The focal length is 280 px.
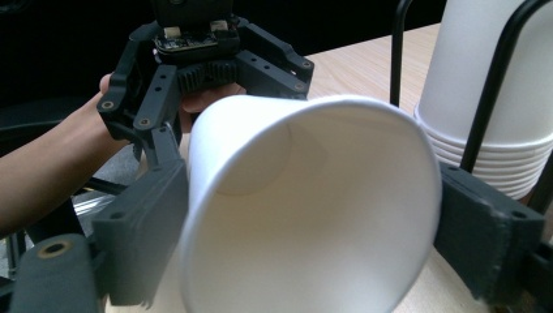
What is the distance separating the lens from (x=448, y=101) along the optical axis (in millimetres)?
157

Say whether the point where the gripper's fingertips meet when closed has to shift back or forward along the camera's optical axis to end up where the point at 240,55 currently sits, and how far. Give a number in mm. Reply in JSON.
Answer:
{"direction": "forward", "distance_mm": 59}

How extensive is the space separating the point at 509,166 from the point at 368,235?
118 millimetres

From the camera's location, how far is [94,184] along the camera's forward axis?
1079 millimetres

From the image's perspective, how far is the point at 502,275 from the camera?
0.206 ft

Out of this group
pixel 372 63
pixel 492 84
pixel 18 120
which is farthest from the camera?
pixel 372 63

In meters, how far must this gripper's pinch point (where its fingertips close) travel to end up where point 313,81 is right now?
0.316

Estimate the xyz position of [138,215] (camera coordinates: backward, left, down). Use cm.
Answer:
(-6.0, 2.9, 1.3)

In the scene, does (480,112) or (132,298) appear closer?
(132,298)

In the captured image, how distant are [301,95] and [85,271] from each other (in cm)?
12.4

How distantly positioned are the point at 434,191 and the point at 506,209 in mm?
17

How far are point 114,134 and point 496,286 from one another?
0.156 m

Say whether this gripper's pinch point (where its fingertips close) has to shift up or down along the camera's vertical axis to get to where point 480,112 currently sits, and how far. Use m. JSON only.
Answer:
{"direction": "up", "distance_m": 0.027}

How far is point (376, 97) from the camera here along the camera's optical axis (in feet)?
1.114

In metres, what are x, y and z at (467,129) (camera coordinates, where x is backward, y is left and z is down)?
(-0.154, -0.104, -0.014)

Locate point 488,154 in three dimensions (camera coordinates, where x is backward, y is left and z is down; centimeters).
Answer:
(-15.4, -11.6, -0.1)

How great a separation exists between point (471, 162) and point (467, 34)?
2.54 inches

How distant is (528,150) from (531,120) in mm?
18

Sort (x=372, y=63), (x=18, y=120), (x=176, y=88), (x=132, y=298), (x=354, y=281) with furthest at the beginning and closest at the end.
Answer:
(x=372, y=63) > (x=18, y=120) > (x=176, y=88) > (x=354, y=281) > (x=132, y=298)

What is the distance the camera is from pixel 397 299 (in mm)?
85

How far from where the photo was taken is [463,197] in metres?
0.072

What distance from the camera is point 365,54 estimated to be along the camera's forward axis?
1.501 ft

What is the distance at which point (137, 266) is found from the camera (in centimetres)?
6.0

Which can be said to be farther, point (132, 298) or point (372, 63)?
point (372, 63)

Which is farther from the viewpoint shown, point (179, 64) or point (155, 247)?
point (179, 64)

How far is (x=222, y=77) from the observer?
0.173m

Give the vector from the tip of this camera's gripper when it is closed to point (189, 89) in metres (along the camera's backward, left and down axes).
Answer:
(-0.052, 0.059, -0.045)
